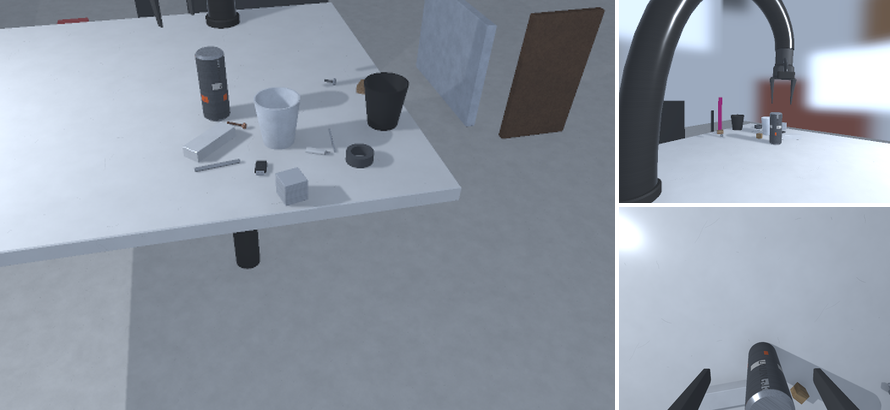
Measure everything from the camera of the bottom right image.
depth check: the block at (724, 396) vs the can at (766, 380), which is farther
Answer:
block
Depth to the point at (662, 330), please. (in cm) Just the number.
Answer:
27.1
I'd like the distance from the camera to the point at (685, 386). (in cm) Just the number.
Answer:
29.0
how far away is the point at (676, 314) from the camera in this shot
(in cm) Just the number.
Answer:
26.7
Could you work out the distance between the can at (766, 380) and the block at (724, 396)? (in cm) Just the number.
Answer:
15.1
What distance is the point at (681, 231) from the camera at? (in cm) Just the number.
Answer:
24.4
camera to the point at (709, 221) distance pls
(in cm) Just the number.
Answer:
24.3
